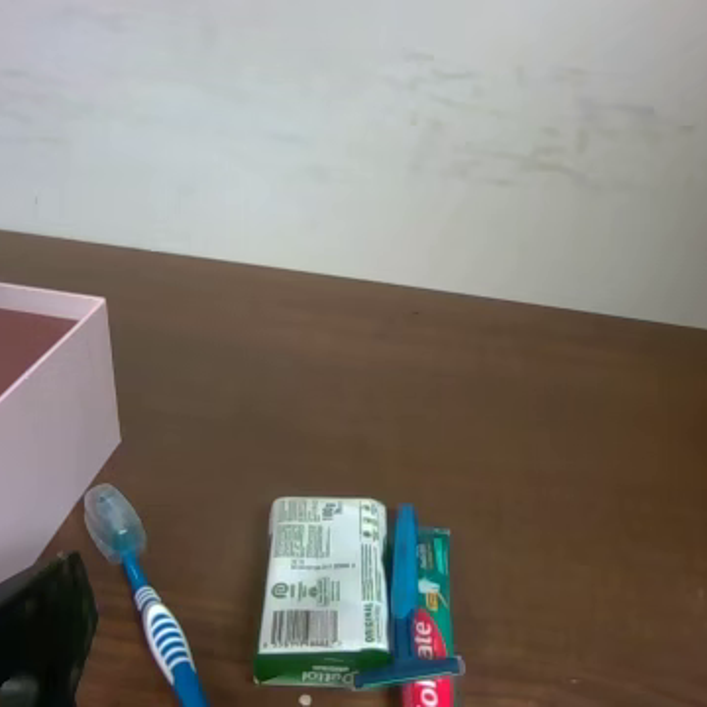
(1) Going by the picture from the wrist, should the gripper shift up or shift down to point at the toothpaste tube at x=431, y=605?
Solution: Looks like down.
(2) In the approach direction, what's the distance between the fingertips and the toothpaste tube at x=431, y=605, in inches?
Solution: 5.2 inches.
(3) How far ahead along the tool axis is the blue toothbrush at x=112, y=519 from the TCP, in inches?
Solution: Approx. 6.3 inches.
